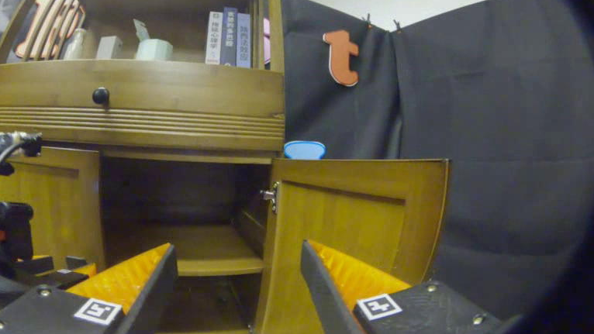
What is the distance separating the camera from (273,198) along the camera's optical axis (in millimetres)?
360

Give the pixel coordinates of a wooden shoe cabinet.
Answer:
[130,107]

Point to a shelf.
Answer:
(205, 250)

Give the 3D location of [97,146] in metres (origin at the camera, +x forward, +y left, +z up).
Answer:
(0.281, 0.290, 0.028)

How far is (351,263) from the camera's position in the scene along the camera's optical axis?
12.4 centimetres

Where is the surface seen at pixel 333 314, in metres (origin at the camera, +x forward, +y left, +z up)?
(0.091, -0.020, -0.072)

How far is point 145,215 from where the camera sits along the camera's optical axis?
64.0 cm

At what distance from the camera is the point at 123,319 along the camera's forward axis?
5.8cm

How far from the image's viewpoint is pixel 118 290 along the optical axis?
0.07 m

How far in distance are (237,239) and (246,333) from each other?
0.905ft

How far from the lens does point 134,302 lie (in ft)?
0.23

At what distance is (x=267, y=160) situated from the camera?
37.6cm

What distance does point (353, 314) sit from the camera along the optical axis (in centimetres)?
8.1

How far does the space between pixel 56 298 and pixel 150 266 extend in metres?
0.06

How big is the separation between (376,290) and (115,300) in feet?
0.36
